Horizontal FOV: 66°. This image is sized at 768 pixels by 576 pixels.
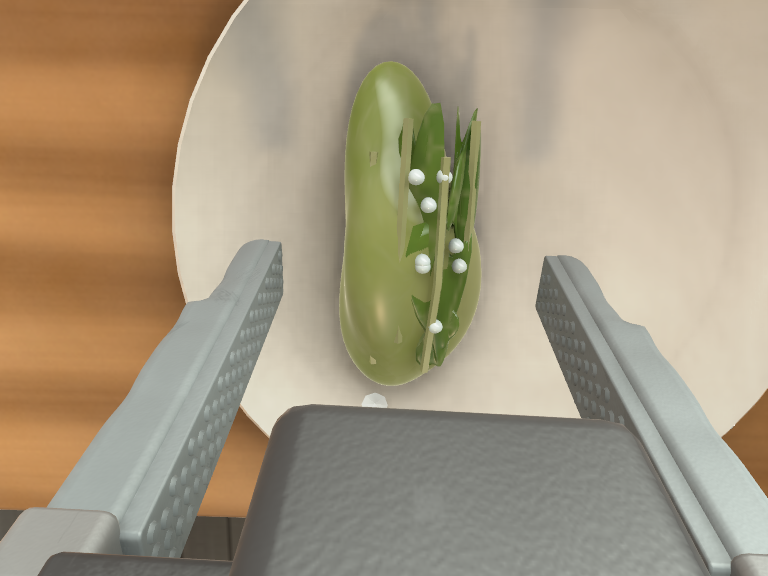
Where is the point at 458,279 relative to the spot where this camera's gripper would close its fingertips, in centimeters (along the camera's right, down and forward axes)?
(1.5, 0.1, 1.4)

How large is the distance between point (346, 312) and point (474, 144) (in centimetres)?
6.6

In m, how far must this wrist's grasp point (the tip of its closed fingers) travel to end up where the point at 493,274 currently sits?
0.048

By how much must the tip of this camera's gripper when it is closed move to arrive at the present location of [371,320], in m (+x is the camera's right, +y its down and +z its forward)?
(-0.012, 0.014, 0.012)

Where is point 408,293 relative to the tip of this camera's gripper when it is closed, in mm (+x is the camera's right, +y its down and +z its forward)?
(0, 6, 9)

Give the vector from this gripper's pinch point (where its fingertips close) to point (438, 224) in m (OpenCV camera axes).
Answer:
(0.008, -0.015, 0.002)

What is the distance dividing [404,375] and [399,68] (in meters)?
0.099

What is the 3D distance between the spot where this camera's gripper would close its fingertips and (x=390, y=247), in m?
0.010

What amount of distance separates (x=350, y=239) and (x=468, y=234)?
3.6 cm

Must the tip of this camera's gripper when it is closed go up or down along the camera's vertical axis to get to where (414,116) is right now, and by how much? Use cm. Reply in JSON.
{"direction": "up", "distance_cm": 4.7}

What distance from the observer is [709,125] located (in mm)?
192

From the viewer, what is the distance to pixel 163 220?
0.209 metres

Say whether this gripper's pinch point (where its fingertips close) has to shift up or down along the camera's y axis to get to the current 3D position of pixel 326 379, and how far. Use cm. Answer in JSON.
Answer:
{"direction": "down", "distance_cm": 3.8}

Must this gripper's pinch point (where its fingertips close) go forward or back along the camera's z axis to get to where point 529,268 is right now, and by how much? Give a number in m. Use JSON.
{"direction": "forward", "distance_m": 0.037}

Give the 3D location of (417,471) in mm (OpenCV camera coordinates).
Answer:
(2, 14, 44)

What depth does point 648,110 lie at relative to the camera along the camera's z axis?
19.1cm

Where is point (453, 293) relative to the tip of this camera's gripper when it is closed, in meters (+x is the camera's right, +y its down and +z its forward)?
(0.014, 0.006, 0.016)

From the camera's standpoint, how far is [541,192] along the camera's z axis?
0.650ft

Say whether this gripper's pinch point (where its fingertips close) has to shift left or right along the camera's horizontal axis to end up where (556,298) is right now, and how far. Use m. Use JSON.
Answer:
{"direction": "right", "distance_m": 0.036}

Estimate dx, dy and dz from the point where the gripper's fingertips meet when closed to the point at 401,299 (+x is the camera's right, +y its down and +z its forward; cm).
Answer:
(-0.2, 0.7, 0.9)
